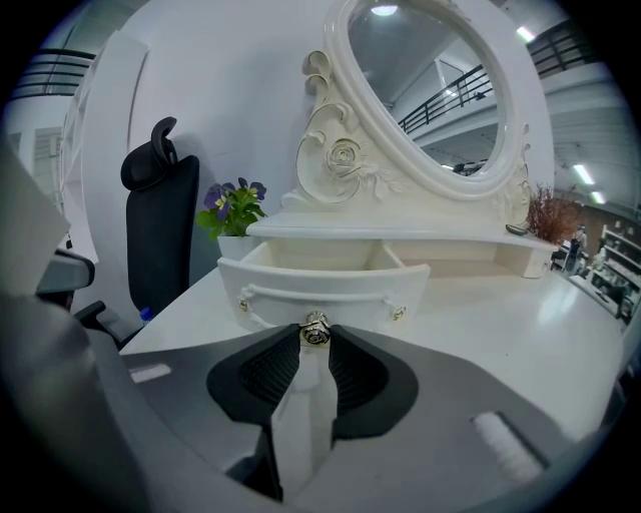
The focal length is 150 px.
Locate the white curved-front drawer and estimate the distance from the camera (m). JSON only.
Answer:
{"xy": [331, 284], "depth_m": 0.109}

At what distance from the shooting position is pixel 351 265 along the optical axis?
0.600ft

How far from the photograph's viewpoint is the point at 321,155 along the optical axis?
0.783 feet

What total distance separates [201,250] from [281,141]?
0.402 m

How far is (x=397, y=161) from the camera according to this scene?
228mm

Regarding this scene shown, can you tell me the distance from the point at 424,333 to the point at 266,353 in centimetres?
15.5

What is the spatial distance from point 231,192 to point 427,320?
33.0 cm

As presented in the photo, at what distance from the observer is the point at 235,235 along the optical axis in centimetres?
22.9

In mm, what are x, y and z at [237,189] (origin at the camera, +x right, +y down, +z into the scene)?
(-139, -109, 228)

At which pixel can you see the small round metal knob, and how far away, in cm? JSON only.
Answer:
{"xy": [317, 330], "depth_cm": 10.7}

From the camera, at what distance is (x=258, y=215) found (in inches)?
10.94

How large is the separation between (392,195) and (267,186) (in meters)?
0.282

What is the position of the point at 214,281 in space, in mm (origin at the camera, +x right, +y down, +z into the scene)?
(-176, 45, 222)

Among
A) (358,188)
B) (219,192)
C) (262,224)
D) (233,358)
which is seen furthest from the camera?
(358,188)

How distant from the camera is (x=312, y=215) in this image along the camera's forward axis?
0.239 meters

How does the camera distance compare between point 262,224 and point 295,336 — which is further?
point 262,224

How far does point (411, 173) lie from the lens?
0.233 m

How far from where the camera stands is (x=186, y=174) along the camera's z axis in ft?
0.817

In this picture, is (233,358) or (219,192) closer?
(233,358)
